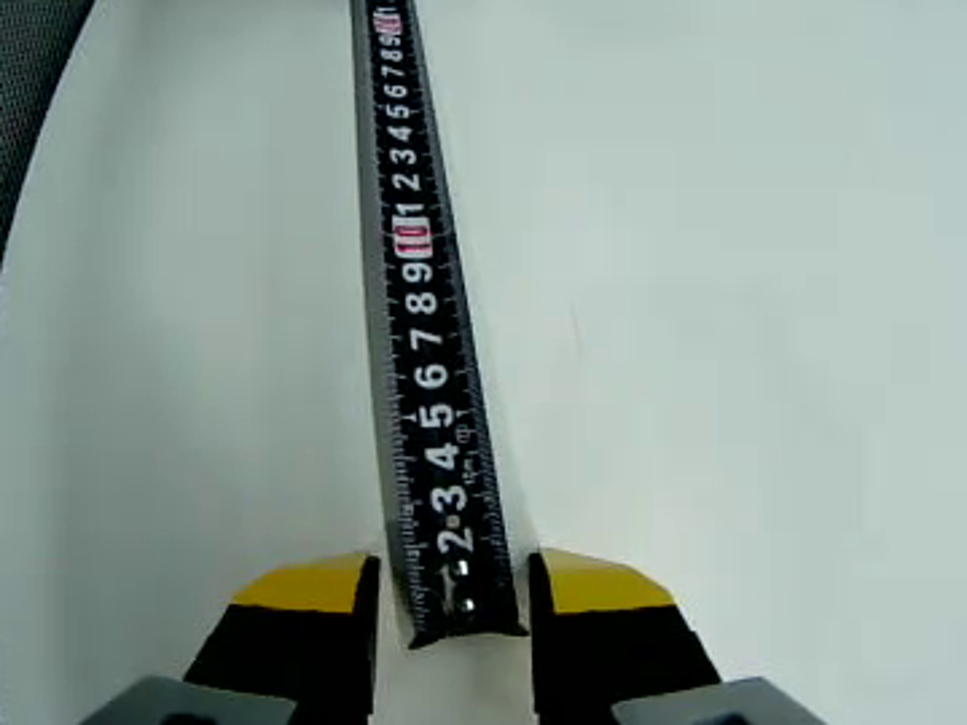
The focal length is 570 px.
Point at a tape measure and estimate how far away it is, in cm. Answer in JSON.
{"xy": [452, 562], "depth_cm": 11.7}
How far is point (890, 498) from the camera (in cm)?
12.3
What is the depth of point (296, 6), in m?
0.223
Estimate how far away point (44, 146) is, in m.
0.196
